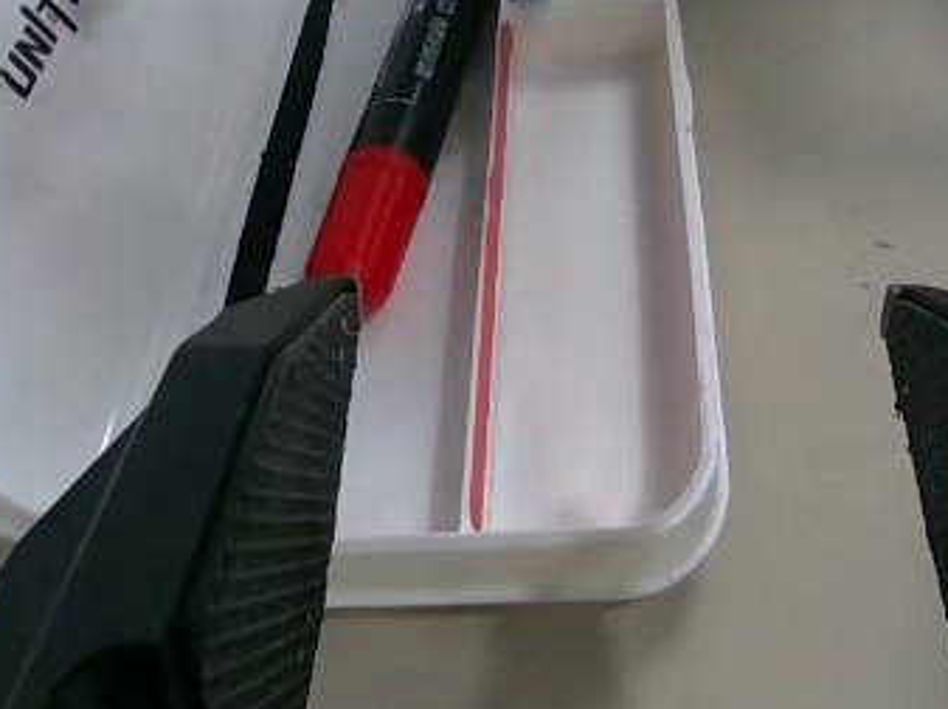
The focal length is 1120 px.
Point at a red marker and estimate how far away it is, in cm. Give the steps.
Pixel: (395, 105)
Edges: (373, 96), (447, 123)
Span in pixels = sqrt((447 - 373)^2 + (123 - 96)^2) = 79 px
True span ≈ 1.6 cm
Distance = focal length * true span / span in pixels = 1120 * 1.6 / 79 = 22.7 cm
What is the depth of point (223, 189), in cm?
21.5
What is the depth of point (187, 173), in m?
0.21
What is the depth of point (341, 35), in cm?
26.4
